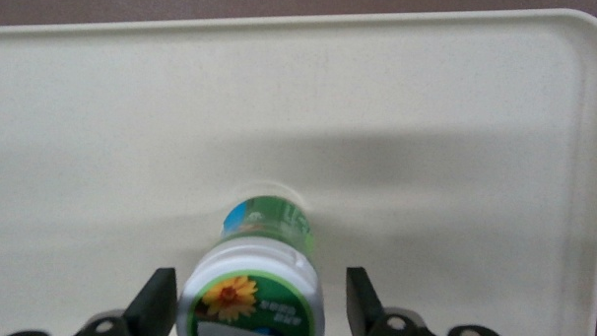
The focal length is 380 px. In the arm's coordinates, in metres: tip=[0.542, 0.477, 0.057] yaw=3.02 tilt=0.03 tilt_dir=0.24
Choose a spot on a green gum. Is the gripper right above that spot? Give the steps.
Green gum: pixel (252, 305)
Where the gripper would land: (262, 277)
Offset right in the image ~ 0.000 m
Offset up in the image ~ 0.002 m
Image right, in the arm's axes = (cos(yaw), sin(yaw)) = (cos(3.02), sin(3.02)) = (-0.993, 0.121)
Image up, in the arm's axes = (-sin(yaw), cos(yaw)) = (-0.121, -0.993)
Move = offset right * image right + offset up * image up = 0.000 * (-0.993, 0.121) + 0.002 * (-0.121, -0.993) = (0.000, -0.002) m
New position = tip + move = (0.542, 0.477) + (0.000, -0.002) = (0.542, 0.475) m
Distance to move = sqrt(0.000**2 + (-0.002)**2) = 0.002 m
Lined up (within 0.02 m)? 0.002 < 0.02, so yes
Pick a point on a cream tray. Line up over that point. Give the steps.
Cream tray: pixel (439, 107)
Where the gripper would land: (262, 277)
Offset right in the image ~ 0.094 m
Offset up in the image ~ 0.066 m
Image right, in the arm's axes = (cos(yaw), sin(yaw)) = (cos(3.02), sin(3.02)) = (-0.993, 0.121)
Image up, in the arm's axes = (-sin(yaw), cos(yaw)) = (-0.121, -0.993)
Move = offset right * image right + offset up * image up = 0.094 * (-0.993, 0.121) + 0.066 * (-0.121, -0.993) = (-0.101, -0.054) m
New position = tip + move = (0.542, 0.477) + (-0.101, -0.054) = (0.441, 0.423) m
Distance to move = sqrt((-0.101)**2 + (-0.054)**2) = 0.115 m
Lined up to begin with (within 0.02 m)? 0.115 >= 0.02, so no
